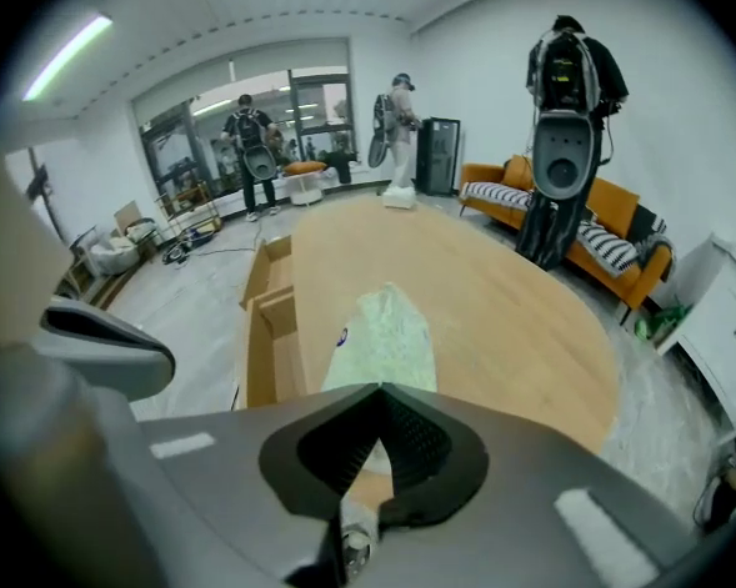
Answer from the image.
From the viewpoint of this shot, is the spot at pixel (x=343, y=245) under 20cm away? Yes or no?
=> no
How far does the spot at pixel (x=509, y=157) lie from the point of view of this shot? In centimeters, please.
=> 137cm
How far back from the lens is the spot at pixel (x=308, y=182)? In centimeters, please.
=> 231cm
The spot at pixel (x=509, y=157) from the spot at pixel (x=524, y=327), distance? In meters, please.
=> 2.19m
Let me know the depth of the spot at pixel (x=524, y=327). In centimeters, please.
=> 22cm
